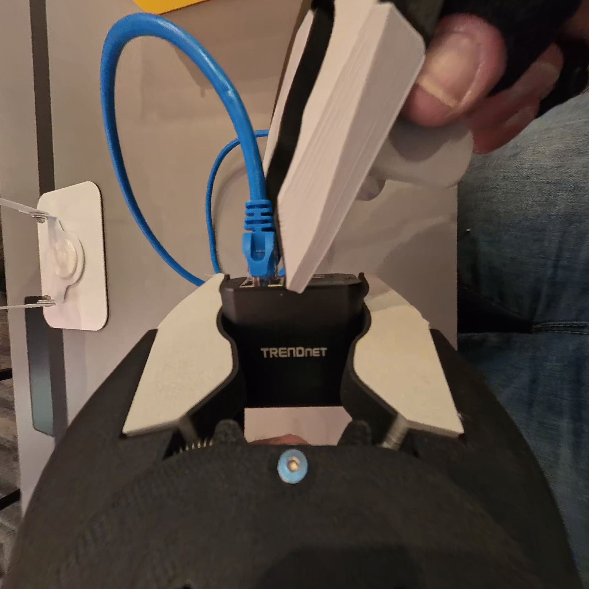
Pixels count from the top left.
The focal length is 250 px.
Estimate how far from the lens the blue ethernet plug at (258,251) is.
Answer: 3.6 inches
Estimate how far from the lens point (188,51) is.
Answer: 3.4 inches
Estimate how far from the lens the black switch at (293,321) is.
Answer: 3.6 inches
Estimate how far from the lens point (168,527) is.
Answer: 1.6 inches
Estimate how far from the lens point (170,390) is.
Answer: 2.7 inches
Estimate how far from the lens point (3,376) is.
Answer: 57.1 inches
Camera-wise, point (349,232) or point (322,76), which is closer?
Answer: point (322,76)
